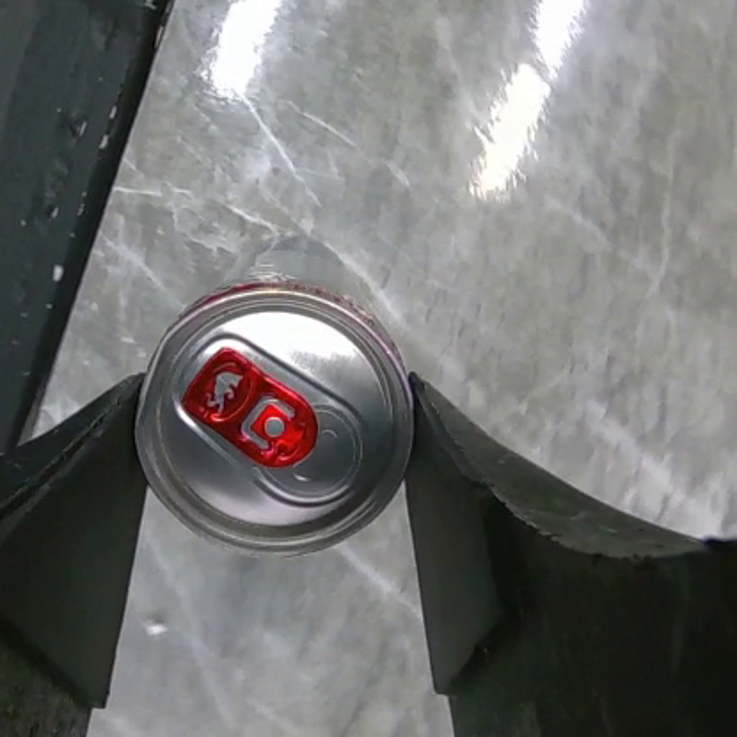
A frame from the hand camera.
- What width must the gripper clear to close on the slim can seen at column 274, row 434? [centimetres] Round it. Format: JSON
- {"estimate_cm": 5}
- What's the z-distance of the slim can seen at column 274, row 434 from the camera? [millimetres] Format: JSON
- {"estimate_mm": 128}
